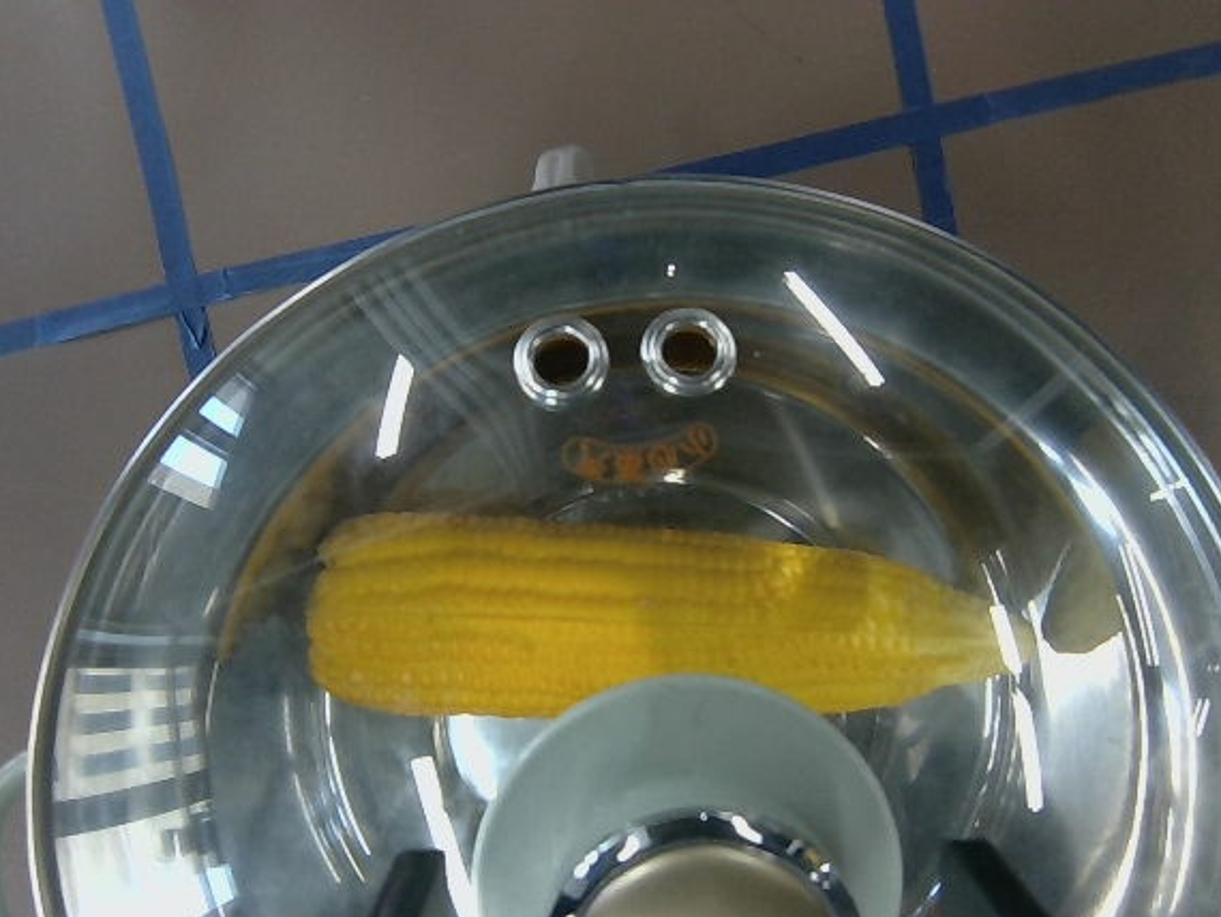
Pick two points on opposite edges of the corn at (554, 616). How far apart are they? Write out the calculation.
True size ≈ 16.6 cm
Opposite edges: (309, 612), (992, 625)
Apparent size = √((992 − 309)² + (625 − 612)²) = 683 px
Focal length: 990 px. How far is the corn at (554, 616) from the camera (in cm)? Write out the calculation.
Distance = focal length × true size / apparent size = 990 × 16.6 / 683 = 24.1 cm
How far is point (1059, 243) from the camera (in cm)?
31.6
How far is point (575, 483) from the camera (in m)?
0.26
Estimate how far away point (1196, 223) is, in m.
0.32
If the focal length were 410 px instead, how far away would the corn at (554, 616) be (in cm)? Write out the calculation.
Distance = focal length × true size / apparent size = 410 × 16.6 / 683 = 10.0 cm
